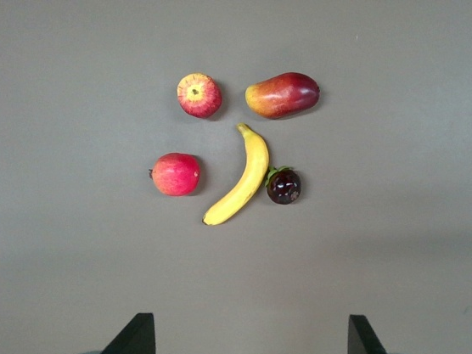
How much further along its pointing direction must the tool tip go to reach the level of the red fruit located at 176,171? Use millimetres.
About 386 millimetres.
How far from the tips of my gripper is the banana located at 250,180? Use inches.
About 16.3 inches.
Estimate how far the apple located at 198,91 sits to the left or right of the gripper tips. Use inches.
Left by 4.2 inches.
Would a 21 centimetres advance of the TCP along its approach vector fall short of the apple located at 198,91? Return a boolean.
True
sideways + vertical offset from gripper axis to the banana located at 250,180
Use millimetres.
Left by 26 millimetres, up by 73 millimetres.
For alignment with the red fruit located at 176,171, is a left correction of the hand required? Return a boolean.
True
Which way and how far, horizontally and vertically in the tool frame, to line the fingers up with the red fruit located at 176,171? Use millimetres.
Left by 148 millimetres, up by 87 millimetres.
